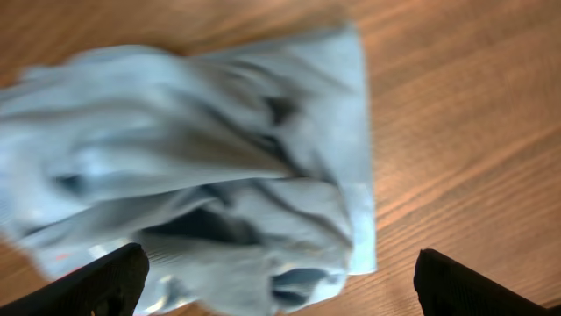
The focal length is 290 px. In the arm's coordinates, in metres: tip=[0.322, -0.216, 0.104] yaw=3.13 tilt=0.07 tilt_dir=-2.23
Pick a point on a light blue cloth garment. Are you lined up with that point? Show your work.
Light blue cloth garment: at (194, 156)
Going straight down, the gripper lands at: (275, 182)
Error right in the image ≈ -0.037 m
Error up in the image ≈ 0.019 m
Image right, in the arm's axes = (cos(yaw), sin(yaw)) = (cos(3.13), sin(3.13)) = (-1.000, 0.012)
Image up, in the arm's axes = (-sin(yaw), cos(yaw)) = (-0.012, -1.000)
Move = error right × image right + error up × image up = -0.037 × (-1.000, 0.012) + 0.019 × (-0.012, -1.000) = (0.037, -0.019) m
Target = tip + move = (0.322, -0.216) + (0.037, -0.019) = (0.359, -0.235) m
Length of the move = √(0.037² + (-0.019)²) = 0.042 m
Lined up (within 0.02 m)? 0.042 ≥ 0.02, so no
